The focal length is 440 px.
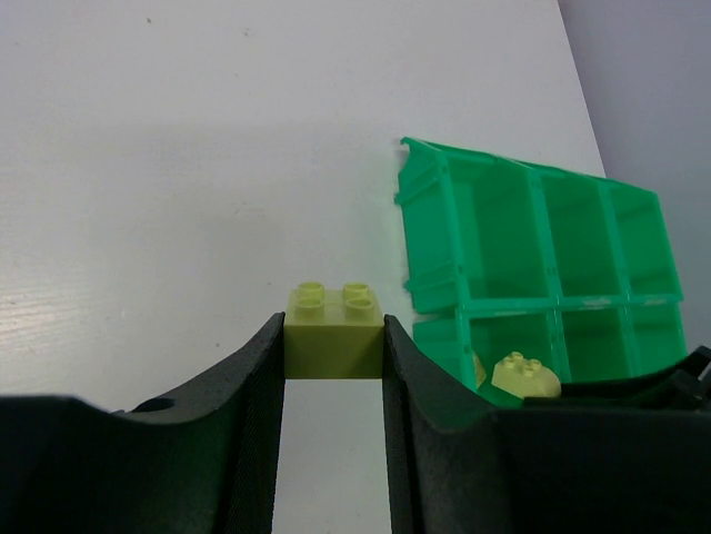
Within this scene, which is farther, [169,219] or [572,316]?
[572,316]

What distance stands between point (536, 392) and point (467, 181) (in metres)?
0.239

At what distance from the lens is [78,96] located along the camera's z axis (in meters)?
0.315

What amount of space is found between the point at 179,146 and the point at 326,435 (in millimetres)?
264

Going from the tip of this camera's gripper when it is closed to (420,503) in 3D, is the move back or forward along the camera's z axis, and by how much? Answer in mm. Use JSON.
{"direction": "back", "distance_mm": 81}

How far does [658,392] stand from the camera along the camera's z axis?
10.06 inches

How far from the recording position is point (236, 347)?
1.116ft

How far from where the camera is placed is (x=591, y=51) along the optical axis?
653 mm

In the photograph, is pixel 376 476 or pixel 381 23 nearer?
pixel 376 476

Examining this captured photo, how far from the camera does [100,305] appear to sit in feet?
0.983

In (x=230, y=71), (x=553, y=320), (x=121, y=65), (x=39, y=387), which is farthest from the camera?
(x=553, y=320)

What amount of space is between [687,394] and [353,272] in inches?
10.11

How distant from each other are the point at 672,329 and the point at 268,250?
19.17 inches

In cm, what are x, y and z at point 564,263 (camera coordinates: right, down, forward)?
(25.2, -0.8, 51.7)

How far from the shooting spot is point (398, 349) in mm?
109

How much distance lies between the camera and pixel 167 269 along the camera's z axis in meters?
0.325

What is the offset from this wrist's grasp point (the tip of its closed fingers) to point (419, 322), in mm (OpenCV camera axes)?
(70, 34, 280)

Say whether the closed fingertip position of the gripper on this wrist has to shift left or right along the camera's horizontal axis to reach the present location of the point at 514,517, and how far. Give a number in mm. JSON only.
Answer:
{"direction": "right", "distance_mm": 19}

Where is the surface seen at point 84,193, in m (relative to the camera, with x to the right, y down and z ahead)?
(-0.192, -0.055, 0.307)

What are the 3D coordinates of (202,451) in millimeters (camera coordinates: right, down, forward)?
(-22, 27, 63)

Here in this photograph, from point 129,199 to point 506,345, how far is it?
0.369 m

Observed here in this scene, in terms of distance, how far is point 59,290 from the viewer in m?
0.289

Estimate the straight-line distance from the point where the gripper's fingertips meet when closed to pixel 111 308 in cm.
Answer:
22.5

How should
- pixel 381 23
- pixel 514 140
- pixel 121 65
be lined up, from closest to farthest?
pixel 121 65 < pixel 381 23 < pixel 514 140

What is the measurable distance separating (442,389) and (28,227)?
31.4 cm

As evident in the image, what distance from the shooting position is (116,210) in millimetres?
315

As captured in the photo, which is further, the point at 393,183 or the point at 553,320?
the point at 393,183
